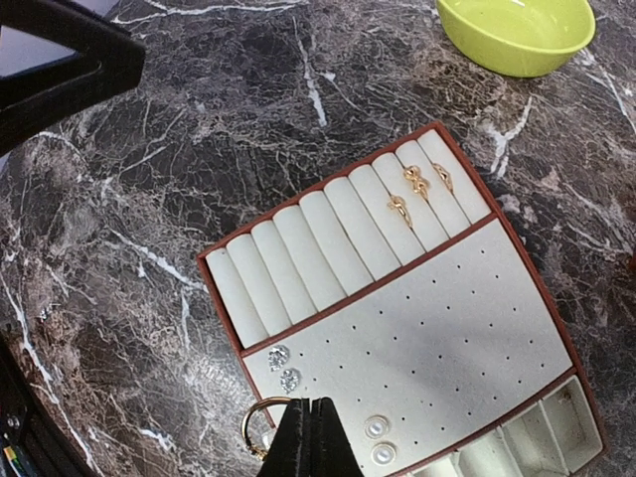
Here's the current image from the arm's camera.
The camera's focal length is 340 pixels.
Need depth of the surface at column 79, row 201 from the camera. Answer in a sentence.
Relative to the camera, the surface at column 79, row 201 sits at a depth of 25.0 cm.
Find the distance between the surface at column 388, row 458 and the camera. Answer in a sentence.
From the viewpoint of this photo, the surface at column 388, row 458 is 13.8 cm away.
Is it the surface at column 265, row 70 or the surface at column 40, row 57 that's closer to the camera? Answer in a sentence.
Looking at the surface at column 265, row 70 and the surface at column 40, row 57, what sits nearer the lens is the surface at column 265, row 70.
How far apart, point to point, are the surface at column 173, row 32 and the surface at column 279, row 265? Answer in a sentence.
Going straight from the surface at column 173, row 32 to the surface at column 279, row 265 covers 26.3 cm.
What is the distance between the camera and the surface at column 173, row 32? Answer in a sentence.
Relative to the camera, the surface at column 173, row 32 sits at a depth of 27.2 cm.
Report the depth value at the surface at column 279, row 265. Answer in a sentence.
The surface at column 279, row 265 sits 17.4 cm from the camera.
